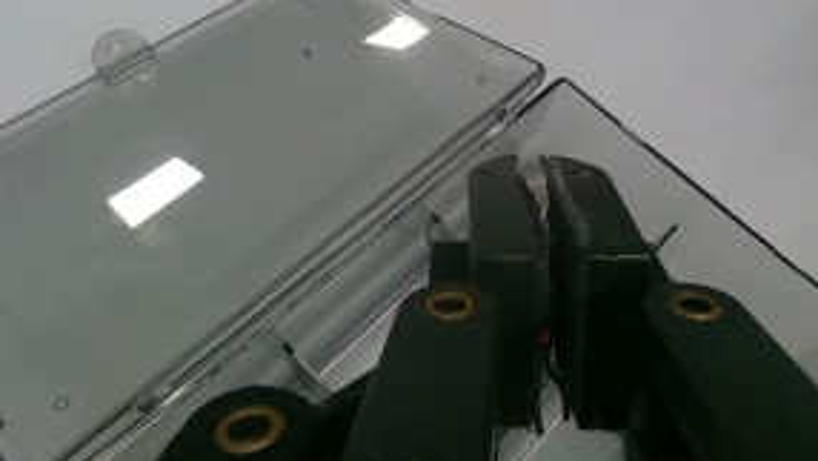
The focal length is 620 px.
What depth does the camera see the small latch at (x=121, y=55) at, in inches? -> 9.1 in
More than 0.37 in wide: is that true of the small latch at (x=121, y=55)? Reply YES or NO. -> YES
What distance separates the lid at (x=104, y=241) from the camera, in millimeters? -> 197 mm
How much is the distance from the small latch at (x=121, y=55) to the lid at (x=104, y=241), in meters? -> 0.077 m
